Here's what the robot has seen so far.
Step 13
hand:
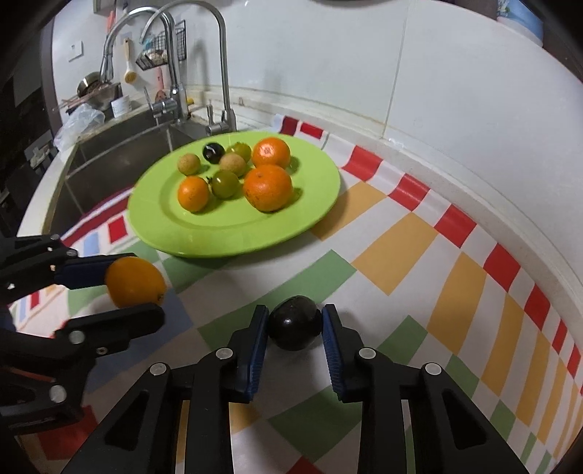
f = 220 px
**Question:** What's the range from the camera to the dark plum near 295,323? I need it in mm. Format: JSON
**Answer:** {"answer_mm": 106}

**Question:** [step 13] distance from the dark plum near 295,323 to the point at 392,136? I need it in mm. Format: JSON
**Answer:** {"answer_mm": 244}

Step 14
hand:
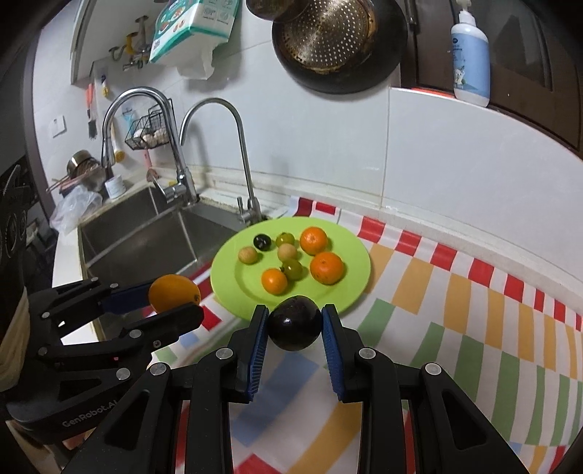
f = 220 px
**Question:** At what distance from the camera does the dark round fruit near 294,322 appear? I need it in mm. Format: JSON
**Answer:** {"answer_mm": 105}

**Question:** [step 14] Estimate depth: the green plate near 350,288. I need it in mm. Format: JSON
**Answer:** {"answer_mm": 261}

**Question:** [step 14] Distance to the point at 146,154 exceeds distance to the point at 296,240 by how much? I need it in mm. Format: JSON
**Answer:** {"answer_mm": 474}

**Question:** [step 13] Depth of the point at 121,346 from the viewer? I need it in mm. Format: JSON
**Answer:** {"answer_mm": 73}

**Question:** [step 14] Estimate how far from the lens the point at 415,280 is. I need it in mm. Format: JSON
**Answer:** {"answer_mm": 281}

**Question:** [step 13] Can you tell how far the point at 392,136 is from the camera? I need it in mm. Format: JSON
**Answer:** {"answer_mm": 229}

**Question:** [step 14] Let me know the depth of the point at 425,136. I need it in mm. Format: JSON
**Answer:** {"answer_mm": 252}

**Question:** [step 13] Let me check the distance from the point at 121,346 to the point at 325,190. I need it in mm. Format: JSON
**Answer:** {"answer_mm": 188}

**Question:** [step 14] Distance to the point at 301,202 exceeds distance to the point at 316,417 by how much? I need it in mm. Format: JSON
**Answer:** {"answer_mm": 277}

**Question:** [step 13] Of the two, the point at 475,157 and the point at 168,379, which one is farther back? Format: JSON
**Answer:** {"answer": "point at 475,157"}

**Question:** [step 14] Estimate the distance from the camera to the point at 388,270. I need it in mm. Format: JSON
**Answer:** {"answer_mm": 301}

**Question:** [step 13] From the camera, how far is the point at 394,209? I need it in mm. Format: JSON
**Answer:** {"answer_mm": 214}

